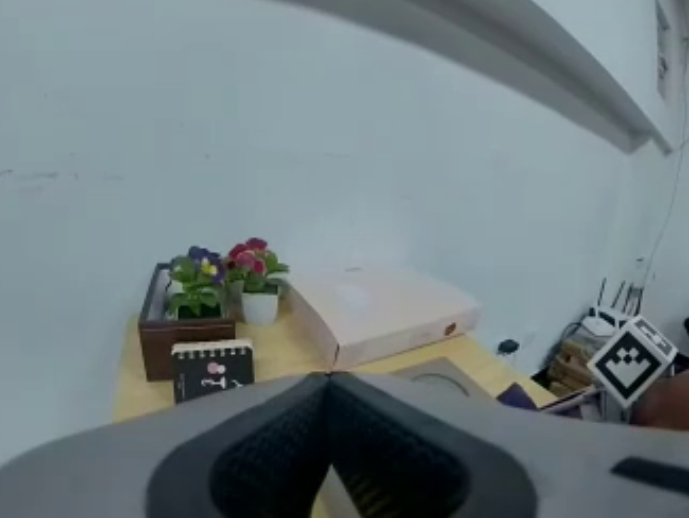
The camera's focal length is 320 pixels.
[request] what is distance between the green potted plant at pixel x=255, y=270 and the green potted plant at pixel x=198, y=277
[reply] 11.2cm
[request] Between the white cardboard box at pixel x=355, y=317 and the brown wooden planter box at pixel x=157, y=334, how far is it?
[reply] 29.6cm
